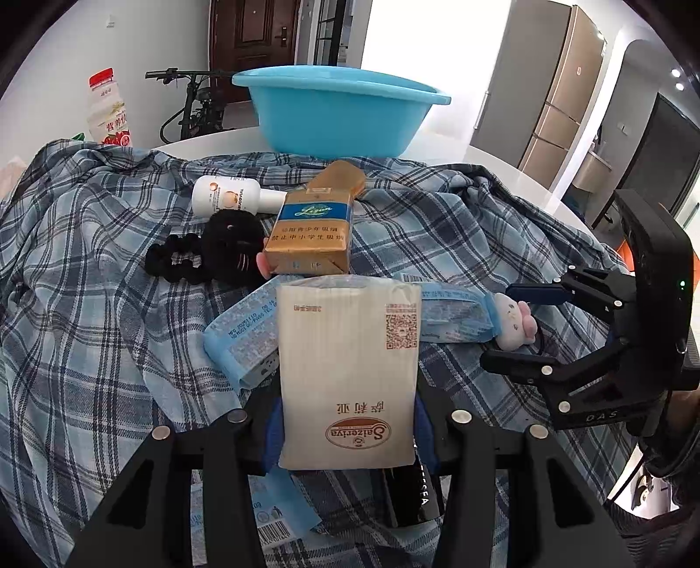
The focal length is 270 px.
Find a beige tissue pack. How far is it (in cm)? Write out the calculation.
Position in the image: (348, 372)
Edges: (280, 373), (416, 371)
Size in the image = sqrt((416 - 280)^2 + (373 - 371)^2) = 136 px
Physical size ≈ 4.8 cm
Depth = focal length * physical size / size in the image = 270 * 4.8 / 136 = 9.5 cm
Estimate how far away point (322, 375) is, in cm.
8.9
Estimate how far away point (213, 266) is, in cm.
15.9
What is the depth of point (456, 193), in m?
0.27
